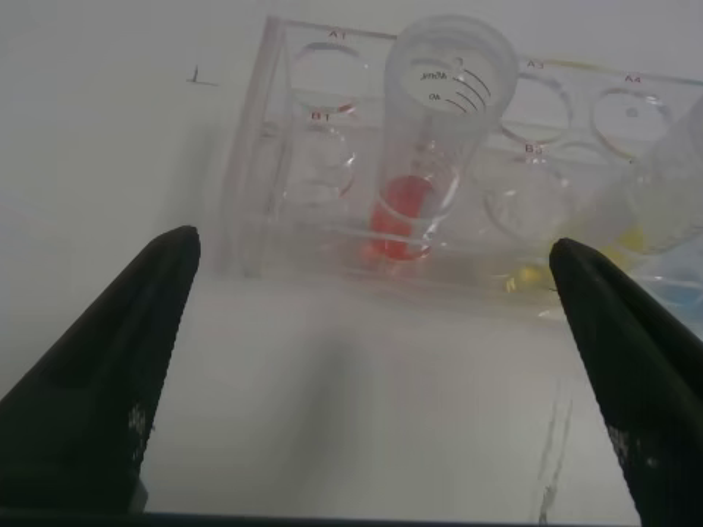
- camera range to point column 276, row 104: 25 cm
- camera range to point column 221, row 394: 20 cm
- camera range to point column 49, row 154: 23 cm
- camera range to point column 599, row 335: 10 cm
